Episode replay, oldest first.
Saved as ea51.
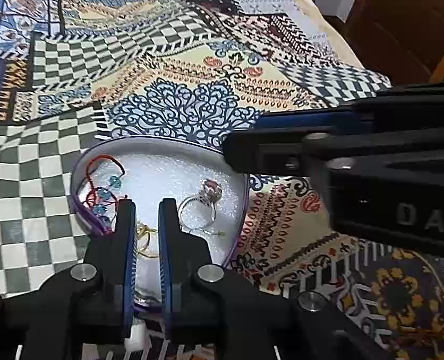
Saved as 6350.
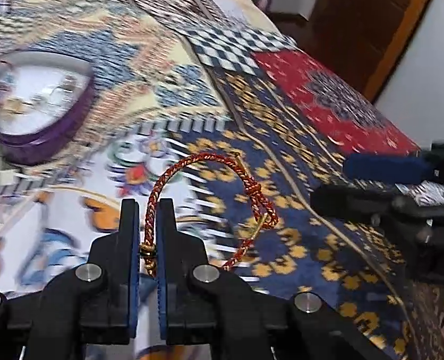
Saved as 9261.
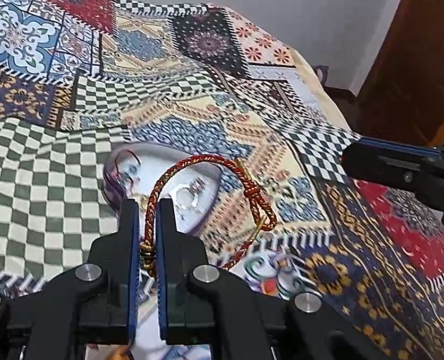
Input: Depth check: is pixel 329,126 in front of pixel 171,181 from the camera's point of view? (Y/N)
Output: N
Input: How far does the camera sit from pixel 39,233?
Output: about 22.4cm
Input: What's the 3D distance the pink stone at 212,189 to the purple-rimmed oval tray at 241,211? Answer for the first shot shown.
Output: about 2.1cm
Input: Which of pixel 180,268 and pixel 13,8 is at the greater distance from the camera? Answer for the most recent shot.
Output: pixel 13,8
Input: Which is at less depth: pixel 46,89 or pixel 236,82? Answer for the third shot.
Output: pixel 46,89
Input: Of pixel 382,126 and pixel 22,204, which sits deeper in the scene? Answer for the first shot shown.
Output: pixel 22,204
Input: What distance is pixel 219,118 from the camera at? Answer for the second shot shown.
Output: about 25.5cm
